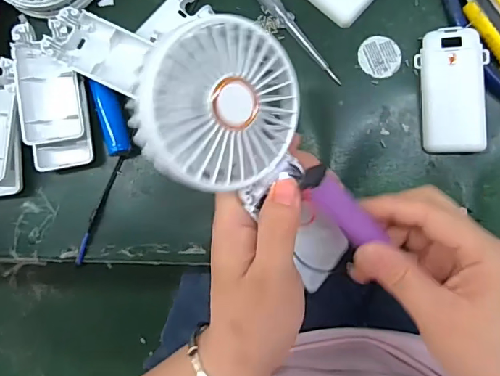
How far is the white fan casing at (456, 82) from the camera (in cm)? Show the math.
Edge pixels: (451, 26), (451, 153)
Actual size ≈ 9.5 cm
Size in pixels = 153 - 26 = 127 px
Focal length ≈ 460 px
Distance = focal length · actual size / size in pixels = 460 · 9.5 / 127 = 34.4 cm
